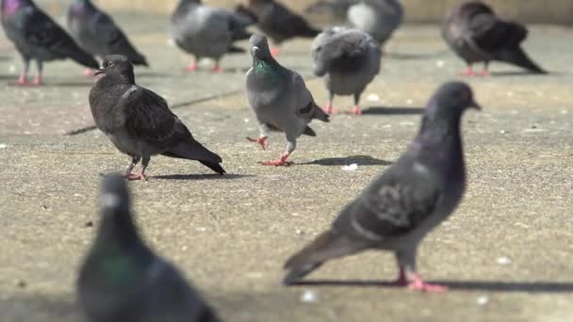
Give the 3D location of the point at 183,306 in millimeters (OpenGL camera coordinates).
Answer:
(-304, -429, -3781)

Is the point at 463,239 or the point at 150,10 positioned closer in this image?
the point at 463,239

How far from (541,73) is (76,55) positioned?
5362mm

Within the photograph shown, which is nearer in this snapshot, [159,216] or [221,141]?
[159,216]

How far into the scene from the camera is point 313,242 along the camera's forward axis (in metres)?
4.86

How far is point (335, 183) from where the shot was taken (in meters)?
7.59

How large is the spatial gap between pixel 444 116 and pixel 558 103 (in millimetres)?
7267

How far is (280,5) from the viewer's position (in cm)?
1845

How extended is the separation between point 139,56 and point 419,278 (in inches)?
405

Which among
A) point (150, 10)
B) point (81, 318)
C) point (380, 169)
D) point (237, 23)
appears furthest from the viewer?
point (150, 10)

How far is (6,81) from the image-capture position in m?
13.6

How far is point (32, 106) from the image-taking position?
37.2 feet

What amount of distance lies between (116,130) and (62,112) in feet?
12.0

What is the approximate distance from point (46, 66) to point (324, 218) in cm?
1022

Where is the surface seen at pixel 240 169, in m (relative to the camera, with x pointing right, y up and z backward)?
(-0.29, -0.06, -8.11)

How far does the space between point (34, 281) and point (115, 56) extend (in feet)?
9.35

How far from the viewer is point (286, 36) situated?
18.1 m

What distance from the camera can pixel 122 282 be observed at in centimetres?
371

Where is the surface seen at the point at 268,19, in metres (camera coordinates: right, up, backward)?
(-0.26, 2.00, -18.14)

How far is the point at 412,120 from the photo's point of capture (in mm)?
10711

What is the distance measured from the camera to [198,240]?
590cm

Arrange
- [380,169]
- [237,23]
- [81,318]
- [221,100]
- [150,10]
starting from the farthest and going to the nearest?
[150,10] → [237,23] → [221,100] → [380,169] → [81,318]

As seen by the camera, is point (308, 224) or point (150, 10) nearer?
point (308, 224)
